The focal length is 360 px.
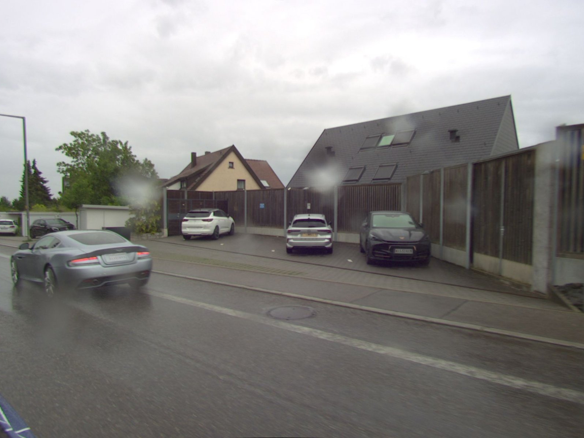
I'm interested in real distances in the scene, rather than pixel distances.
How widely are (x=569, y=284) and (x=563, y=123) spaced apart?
3.04 meters

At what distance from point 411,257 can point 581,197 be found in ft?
13.7

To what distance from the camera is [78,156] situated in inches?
1684

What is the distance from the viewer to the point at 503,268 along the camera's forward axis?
29.5ft

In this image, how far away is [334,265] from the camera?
1127cm

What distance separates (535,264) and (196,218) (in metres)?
14.7

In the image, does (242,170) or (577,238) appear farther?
(242,170)

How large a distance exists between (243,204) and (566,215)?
17855 millimetres

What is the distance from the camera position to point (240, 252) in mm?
14732

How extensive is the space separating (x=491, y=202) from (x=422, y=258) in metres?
2.26

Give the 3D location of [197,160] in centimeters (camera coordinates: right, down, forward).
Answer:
(-1215, -729, 4642)

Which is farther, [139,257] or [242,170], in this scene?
[242,170]

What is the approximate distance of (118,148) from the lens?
148 feet

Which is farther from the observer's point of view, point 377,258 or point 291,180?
point 291,180

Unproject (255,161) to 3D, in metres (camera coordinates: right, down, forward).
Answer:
(-4.76, -7.24, 47.06)

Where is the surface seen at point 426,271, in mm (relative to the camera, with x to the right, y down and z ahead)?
(3706, 1416, 10181)

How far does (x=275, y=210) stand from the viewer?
20.9 metres

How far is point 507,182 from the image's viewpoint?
8.79 meters

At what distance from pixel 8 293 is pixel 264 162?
41.1m

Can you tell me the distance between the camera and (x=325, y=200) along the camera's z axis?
60.5 feet

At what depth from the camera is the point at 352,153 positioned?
30.3 m

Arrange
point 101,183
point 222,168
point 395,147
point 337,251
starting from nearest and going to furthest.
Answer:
point 337,251 → point 395,147 → point 101,183 → point 222,168

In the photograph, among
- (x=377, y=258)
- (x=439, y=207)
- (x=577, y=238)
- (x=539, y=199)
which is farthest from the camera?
(x=439, y=207)
